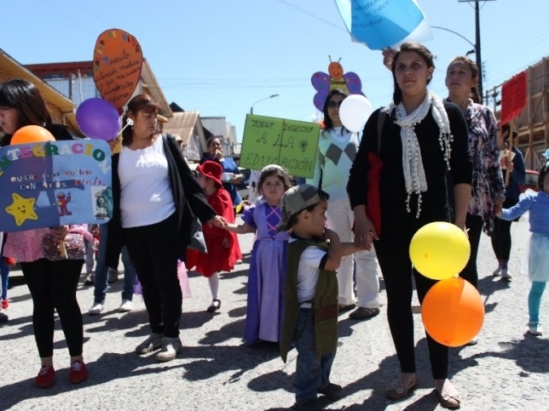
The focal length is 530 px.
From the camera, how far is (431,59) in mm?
3044

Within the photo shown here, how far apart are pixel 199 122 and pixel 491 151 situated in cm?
3778

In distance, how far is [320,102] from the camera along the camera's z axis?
6222 mm

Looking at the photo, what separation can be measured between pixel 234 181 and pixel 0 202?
4.31m

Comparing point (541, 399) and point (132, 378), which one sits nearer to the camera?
point (541, 399)

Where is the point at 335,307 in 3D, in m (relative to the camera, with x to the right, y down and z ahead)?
(0.35, 0.58, 3.02)

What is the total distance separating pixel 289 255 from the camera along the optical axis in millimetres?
3012

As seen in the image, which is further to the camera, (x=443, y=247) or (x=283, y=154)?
(x=283, y=154)

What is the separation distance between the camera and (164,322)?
4.07 meters

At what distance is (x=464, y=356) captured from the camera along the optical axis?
367 cm

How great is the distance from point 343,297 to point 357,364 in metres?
1.55

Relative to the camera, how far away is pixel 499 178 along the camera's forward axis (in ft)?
13.2

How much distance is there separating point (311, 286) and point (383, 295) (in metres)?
2.90

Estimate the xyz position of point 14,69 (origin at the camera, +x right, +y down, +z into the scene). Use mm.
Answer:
(-7281, -3813, 14962)

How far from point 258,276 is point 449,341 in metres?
1.94

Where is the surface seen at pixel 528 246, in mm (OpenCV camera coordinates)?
(2070, 333, 4314)

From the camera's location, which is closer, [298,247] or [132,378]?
[298,247]

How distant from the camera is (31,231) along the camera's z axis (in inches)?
133

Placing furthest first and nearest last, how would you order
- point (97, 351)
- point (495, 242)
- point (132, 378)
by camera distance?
1. point (495, 242)
2. point (97, 351)
3. point (132, 378)

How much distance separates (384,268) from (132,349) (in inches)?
90.0

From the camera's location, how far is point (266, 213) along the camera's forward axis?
435 cm

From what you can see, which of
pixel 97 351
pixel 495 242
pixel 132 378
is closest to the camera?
pixel 132 378

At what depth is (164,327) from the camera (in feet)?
13.4
